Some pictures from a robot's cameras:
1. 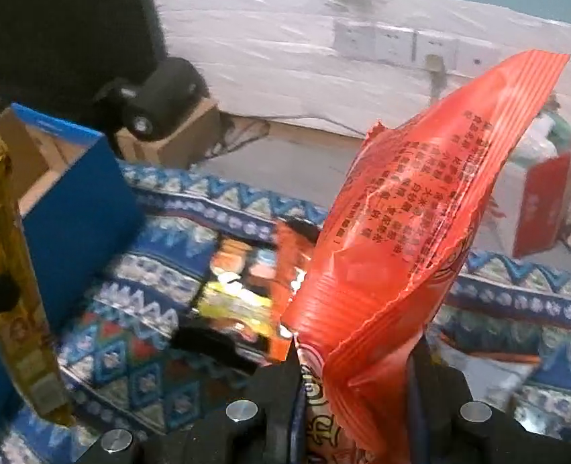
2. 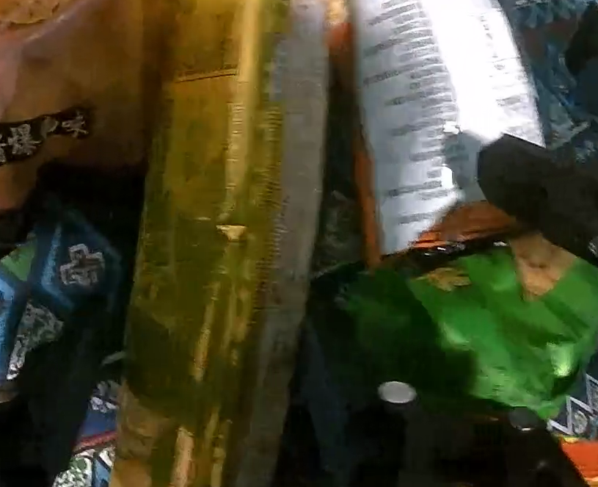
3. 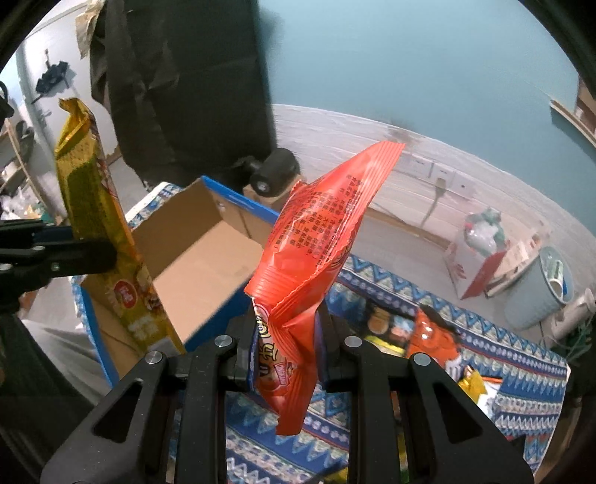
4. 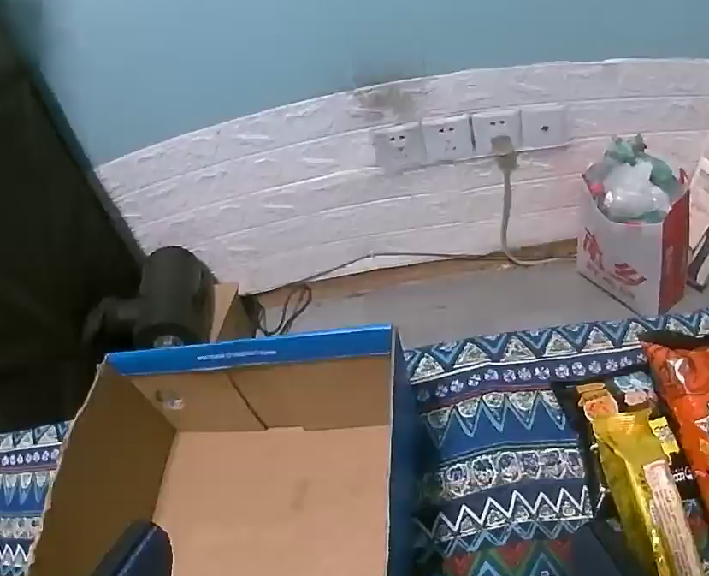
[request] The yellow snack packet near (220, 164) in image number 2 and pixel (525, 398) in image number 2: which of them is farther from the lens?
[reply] Pixel (525, 398) in image number 2.
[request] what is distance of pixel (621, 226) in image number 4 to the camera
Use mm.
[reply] 732 millimeters.
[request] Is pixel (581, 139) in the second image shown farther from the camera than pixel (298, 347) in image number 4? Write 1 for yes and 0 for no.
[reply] 0
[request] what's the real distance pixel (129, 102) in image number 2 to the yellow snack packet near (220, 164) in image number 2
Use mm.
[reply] 25 millimeters.
